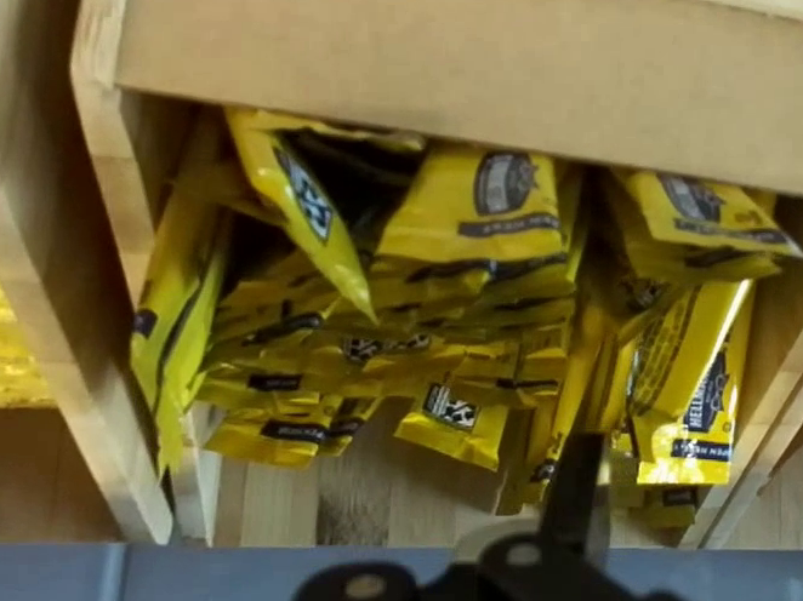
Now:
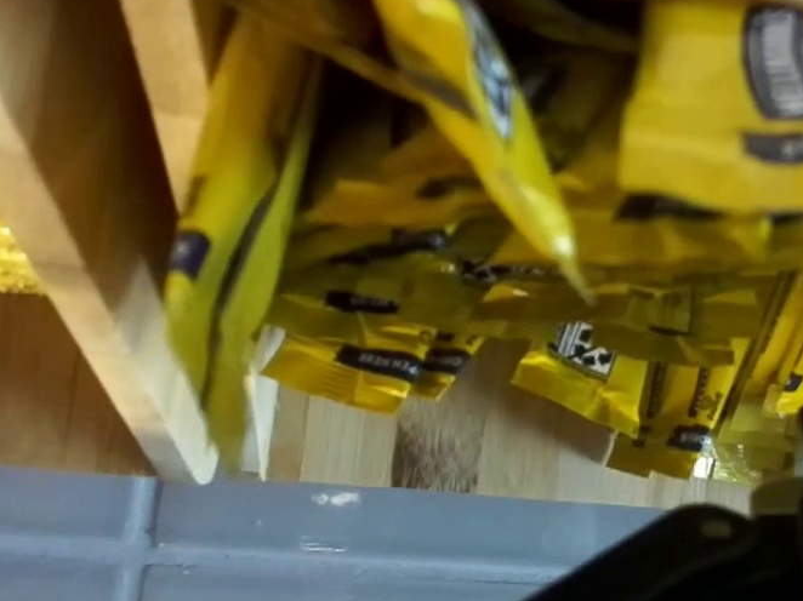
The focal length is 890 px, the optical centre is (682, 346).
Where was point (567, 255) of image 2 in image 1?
[365, 300]
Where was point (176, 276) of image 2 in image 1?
[136, 335]
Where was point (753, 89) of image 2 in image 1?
[476, 199]
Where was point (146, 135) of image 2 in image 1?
[114, 269]
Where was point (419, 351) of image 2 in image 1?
[324, 422]
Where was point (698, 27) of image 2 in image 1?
[447, 168]
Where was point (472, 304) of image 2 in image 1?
[352, 372]
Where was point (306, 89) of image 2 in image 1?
[220, 230]
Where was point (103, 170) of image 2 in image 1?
[86, 294]
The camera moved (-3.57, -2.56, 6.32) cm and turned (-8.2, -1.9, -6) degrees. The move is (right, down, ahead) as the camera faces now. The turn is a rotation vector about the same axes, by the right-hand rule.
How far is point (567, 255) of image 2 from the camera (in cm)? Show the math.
In image 1: (365, 300)
Lens distortion: small
Corrected for the turn = (365, 300) rotated by (8.2, 1.9, 6) degrees = (405, 140)
Shift in x = 405 - 567 = -162 px
Pixels from centre = 405 - 682 = -277 px
Depth = (focal length × move right - pixels from centre × move ahead) / shift = (890 × (-3.57) - (-277) × 6.32) / (-162) = (-3177.3 - (-1750.64)) / (-162) = -1426.66 / (-162) = 8.8 cm
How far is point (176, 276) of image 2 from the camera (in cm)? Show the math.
In image 1: (136, 335)
Lens distortion: small
Corrected for the turn = (136, 335) rotated by (8.2, 1.9, 6) degrees = (178, 152)
Shift in y = 152 - 276 = -124 px
Pixels from centre = 152 - 346 = -194 px
Depth = (focal length × move down - pixels from centre × move ahead) / shift = (890 × (-2.56) - (-194) × 6.32) / (-124) = (-2278.4 - (-1226.08)) / (-124) = -1052.32 / (-124) = 8.5 cm
